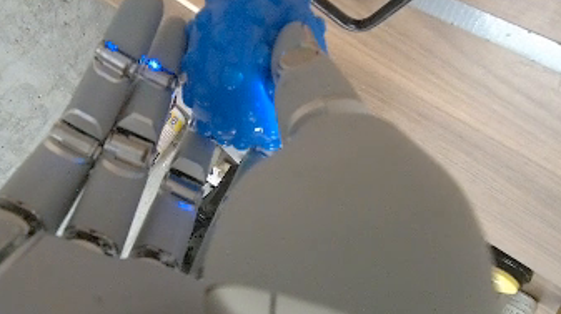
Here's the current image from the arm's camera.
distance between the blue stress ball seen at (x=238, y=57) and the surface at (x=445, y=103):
27.1 cm.
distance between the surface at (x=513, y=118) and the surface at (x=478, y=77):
4.4 cm.
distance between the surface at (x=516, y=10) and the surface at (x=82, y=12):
66.6 cm.
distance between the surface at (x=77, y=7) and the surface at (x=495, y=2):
64.7 cm.
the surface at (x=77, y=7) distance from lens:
63.0 cm.
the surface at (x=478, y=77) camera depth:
30.5 cm.
